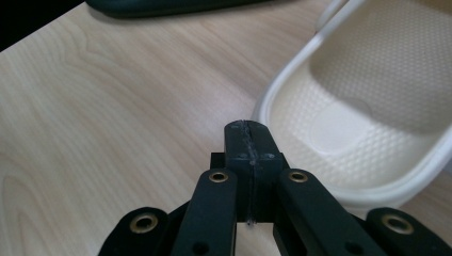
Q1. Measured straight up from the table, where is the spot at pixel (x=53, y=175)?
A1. Its height is 0.0 centimeters.

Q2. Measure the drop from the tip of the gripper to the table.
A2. I'd estimate 5.3 centimeters.

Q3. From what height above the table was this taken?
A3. It's 15.5 centimeters up.

